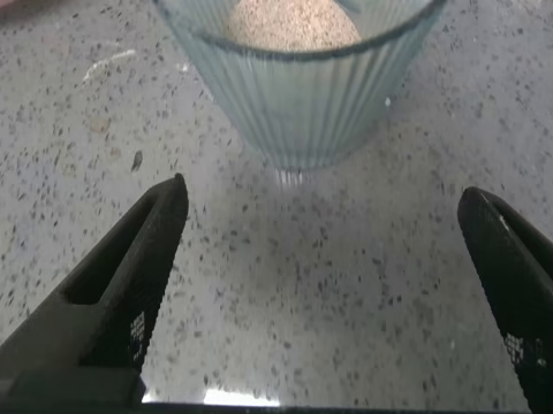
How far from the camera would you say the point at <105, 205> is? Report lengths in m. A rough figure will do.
About 0.19 m.
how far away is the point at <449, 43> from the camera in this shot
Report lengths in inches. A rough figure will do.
About 8 in.
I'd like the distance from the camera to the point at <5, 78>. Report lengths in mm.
About 209 mm.
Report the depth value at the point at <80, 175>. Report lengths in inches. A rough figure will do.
About 8 in.
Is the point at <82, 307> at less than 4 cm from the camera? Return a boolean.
False
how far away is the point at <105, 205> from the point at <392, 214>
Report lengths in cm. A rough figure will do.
About 14 cm.
